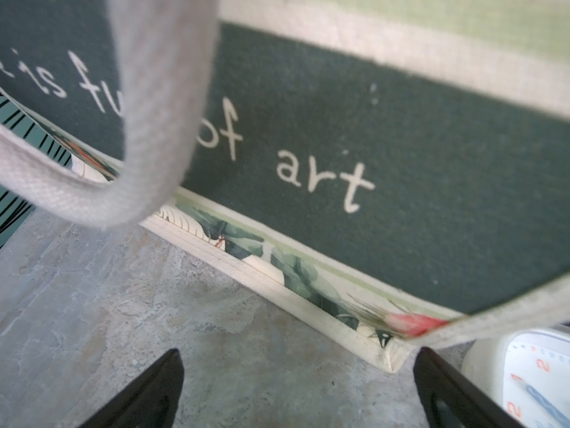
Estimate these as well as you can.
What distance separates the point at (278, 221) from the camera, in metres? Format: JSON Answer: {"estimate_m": 0.09}
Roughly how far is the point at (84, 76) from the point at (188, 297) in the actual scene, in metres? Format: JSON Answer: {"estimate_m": 0.13}
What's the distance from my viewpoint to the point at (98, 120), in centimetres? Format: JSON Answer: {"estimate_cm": 10}
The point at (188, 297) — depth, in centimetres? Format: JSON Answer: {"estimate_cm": 17}
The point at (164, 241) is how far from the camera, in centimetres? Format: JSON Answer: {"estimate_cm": 20}
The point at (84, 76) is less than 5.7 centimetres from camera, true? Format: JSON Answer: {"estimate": false}
